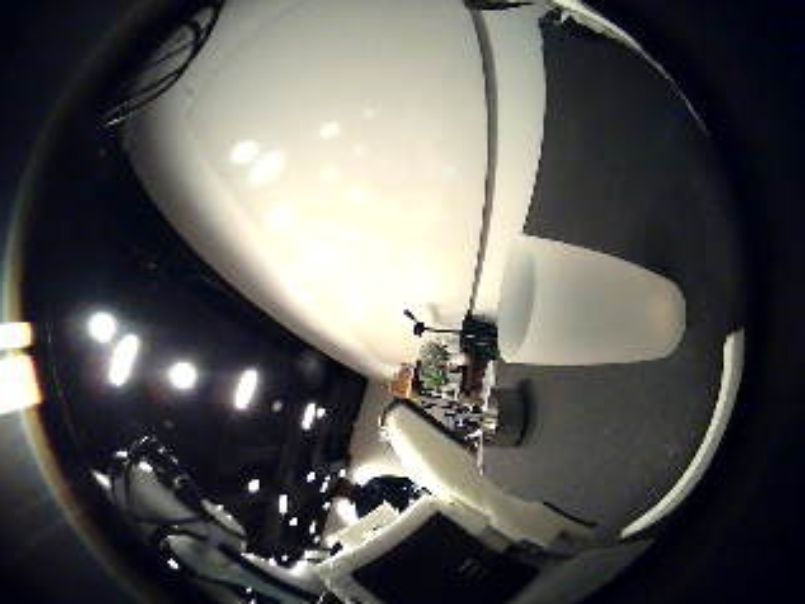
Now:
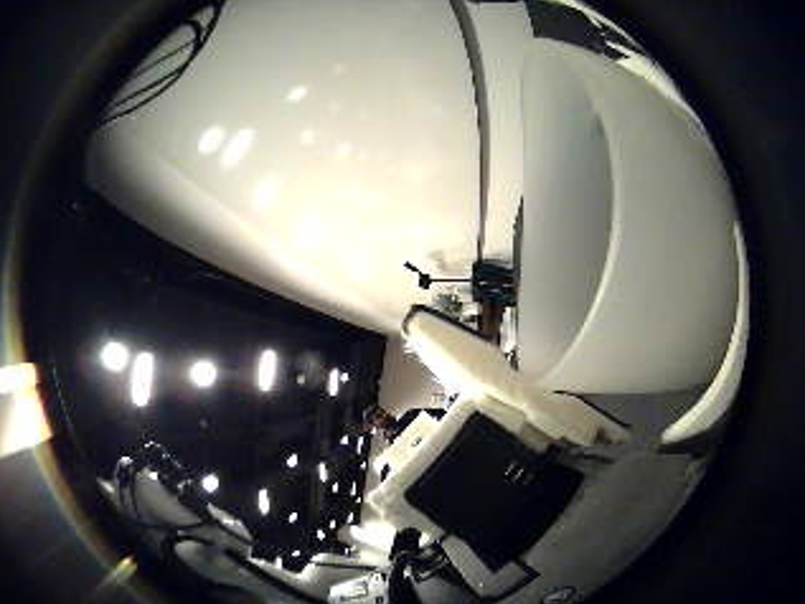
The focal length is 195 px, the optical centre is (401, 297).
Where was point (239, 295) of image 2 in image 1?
[233, 309]
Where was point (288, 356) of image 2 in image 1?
[269, 380]
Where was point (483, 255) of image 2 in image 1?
[474, 311]
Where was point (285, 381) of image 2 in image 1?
[262, 404]
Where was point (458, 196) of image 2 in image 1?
[458, 261]
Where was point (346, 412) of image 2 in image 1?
[315, 450]
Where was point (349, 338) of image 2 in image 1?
[331, 375]
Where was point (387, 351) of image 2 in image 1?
[366, 393]
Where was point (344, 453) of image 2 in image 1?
[307, 489]
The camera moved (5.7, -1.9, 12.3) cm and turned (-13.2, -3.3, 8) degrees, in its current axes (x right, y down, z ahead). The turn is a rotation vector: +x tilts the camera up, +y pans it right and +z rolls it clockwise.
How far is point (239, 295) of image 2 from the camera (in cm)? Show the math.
Same point in image 1: (233, 309)
Lens distortion: too large to triangulate
Estimated depth ≈ 278.2 cm
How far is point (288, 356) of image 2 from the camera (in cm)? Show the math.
Same point in image 1: (269, 380)
Lens distortion: too large to triangulate
Estimated depth ≈ 358.0 cm
